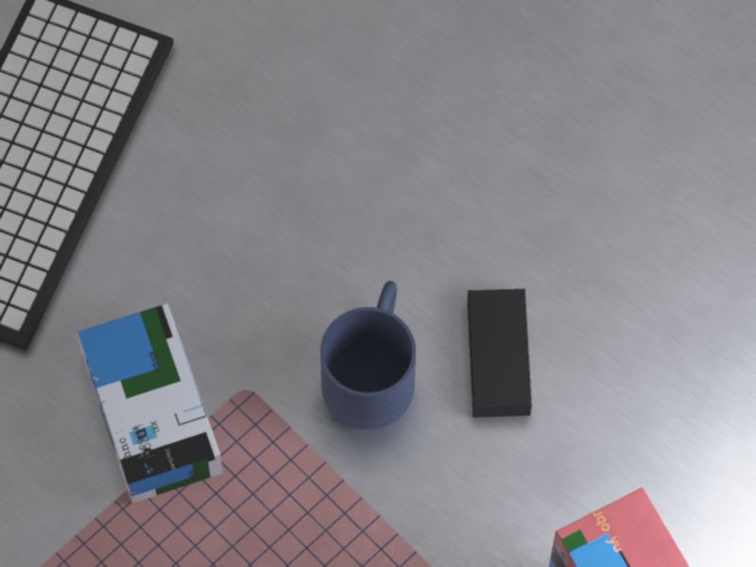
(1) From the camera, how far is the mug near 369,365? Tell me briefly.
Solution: I'd estimate 2.39 meters.
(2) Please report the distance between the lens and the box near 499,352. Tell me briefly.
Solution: About 2.37 meters from the camera.
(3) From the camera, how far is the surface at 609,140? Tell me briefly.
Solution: About 2.47 meters from the camera.
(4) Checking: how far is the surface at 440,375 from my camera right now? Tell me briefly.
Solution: Roughly 2.39 meters from the viewpoint.
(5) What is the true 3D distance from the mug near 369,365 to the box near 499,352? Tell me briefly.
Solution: Somewhere around 0.11 meters.
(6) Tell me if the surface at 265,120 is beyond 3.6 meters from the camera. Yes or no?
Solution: no
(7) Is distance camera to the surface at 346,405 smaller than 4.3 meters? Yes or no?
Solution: yes
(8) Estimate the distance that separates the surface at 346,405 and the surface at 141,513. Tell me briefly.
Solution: Approximately 0.18 meters.
